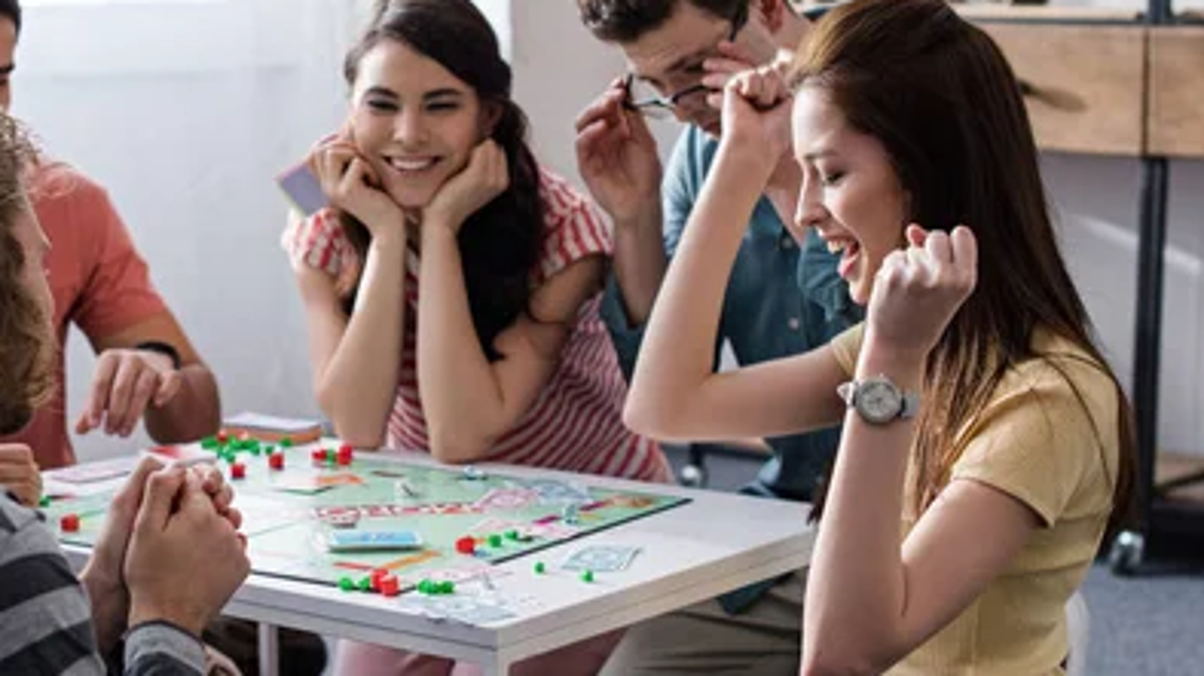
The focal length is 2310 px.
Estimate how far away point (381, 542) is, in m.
2.090
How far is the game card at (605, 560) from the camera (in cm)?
203.5
